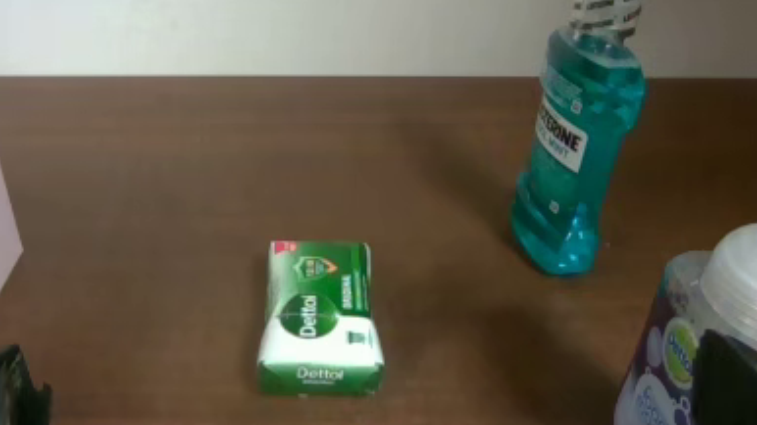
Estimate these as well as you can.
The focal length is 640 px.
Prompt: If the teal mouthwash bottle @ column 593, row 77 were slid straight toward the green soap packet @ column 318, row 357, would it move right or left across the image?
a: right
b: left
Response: b: left

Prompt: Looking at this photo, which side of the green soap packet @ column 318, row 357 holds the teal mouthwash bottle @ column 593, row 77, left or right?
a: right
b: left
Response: a: right

